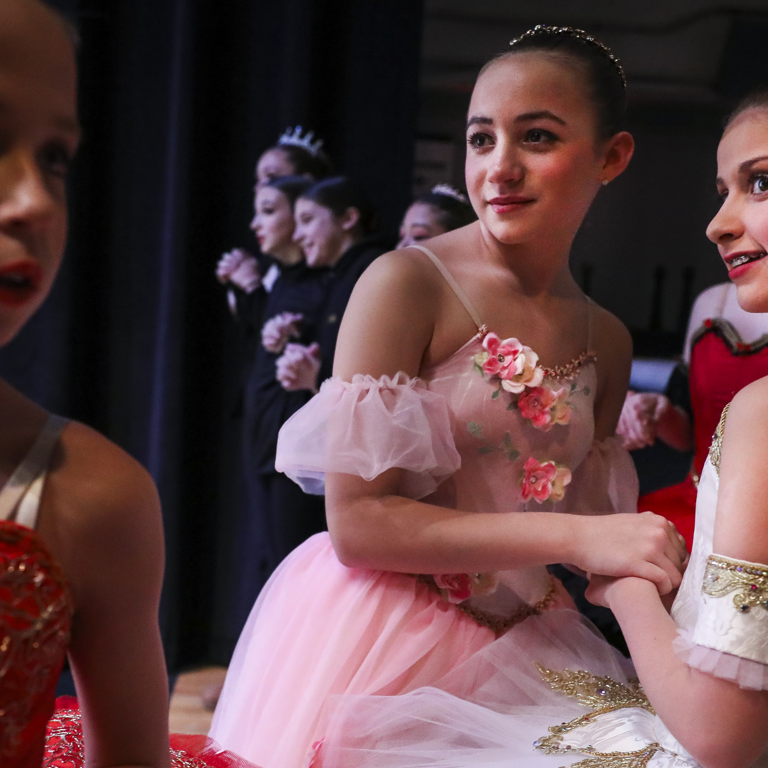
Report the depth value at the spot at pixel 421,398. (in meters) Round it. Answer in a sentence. From the look of it, the spot at pixel 421,398 is 1.5 m from the camera.
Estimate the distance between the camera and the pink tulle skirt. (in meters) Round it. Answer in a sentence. The camera is separated from the pink tulle skirt by 1.5 m.
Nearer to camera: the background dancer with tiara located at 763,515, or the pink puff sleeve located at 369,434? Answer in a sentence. Checking the background dancer with tiara located at 763,515 against the pink puff sleeve located at 369,434, the one with less depth is the background dancer with tiara.
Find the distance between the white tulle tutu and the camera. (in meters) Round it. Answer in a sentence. The distance from the camera to the white tulle tutu is 1.4 m.
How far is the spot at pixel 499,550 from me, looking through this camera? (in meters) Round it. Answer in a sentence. In this image, the depth of the spot at pixel 499,550 is roughly 1.4 m.
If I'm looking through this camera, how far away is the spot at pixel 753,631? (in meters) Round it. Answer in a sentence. The range from the camera to the spot at pixel 753,631 is 1.2 m.
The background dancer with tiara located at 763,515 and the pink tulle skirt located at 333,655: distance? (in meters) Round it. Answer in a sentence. Going straight from the background dancer with tiara located at 763,515 to the pink tulle skirt located at 333,655 covers 0.5 m.
